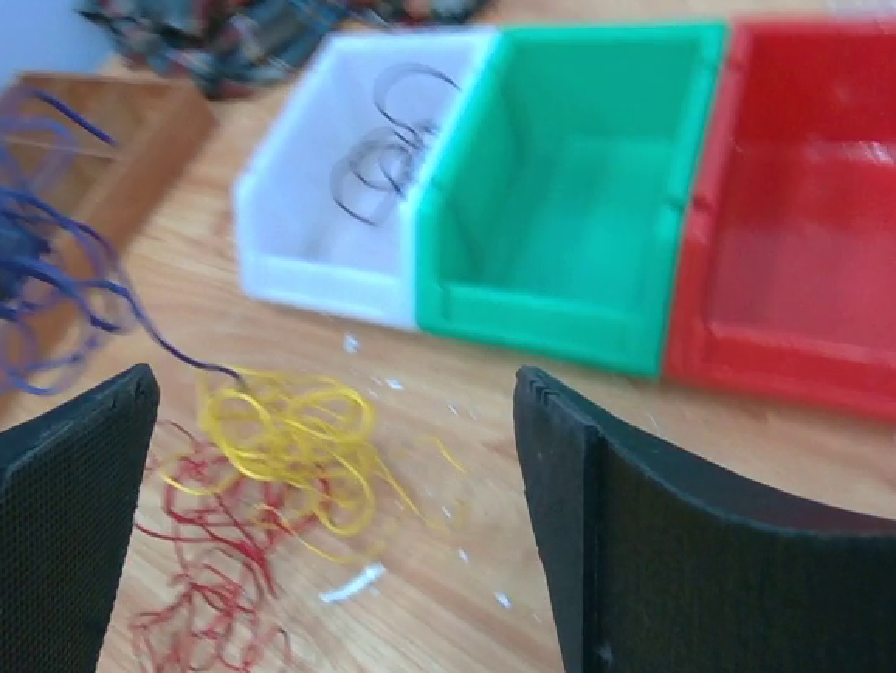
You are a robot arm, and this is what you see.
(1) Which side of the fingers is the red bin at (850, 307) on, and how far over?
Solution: 0.234 m right, roughly.
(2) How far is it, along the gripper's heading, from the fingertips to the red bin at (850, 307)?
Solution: 0.116 m or so.
